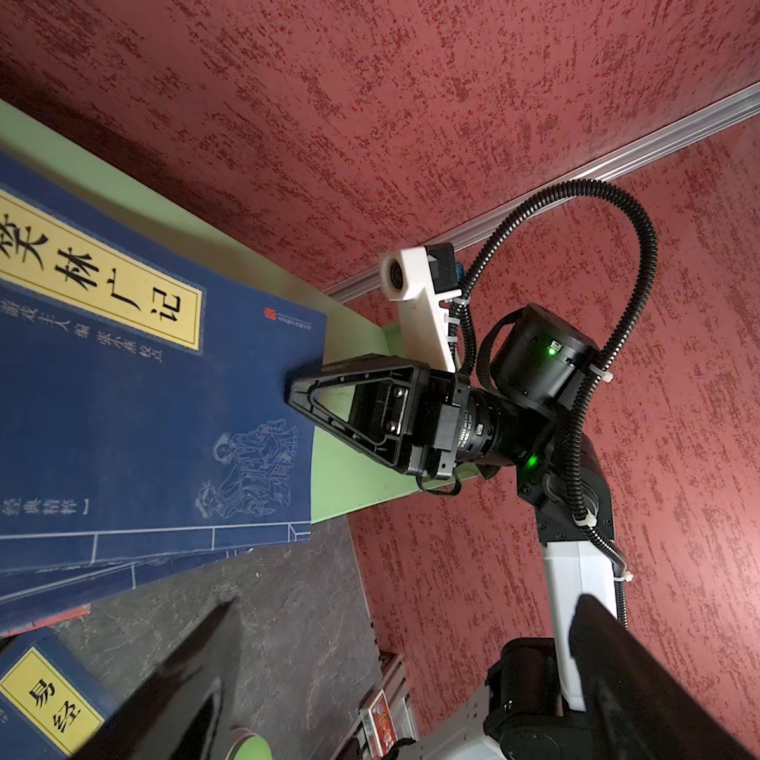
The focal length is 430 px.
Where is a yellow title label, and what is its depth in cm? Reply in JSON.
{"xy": [4, 239], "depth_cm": 14.3}
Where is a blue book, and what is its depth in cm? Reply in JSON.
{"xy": [46, 413], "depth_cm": 14.3}
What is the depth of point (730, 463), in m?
0.709
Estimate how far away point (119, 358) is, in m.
0.169
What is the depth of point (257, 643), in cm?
56.7
